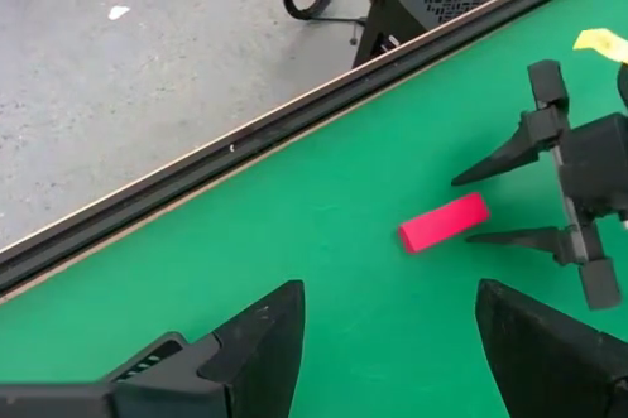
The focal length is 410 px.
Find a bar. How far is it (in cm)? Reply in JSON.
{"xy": [444, 224], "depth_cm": 33.0}
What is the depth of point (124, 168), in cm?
113.5
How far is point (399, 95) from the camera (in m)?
0.364
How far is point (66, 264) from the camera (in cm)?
27.3
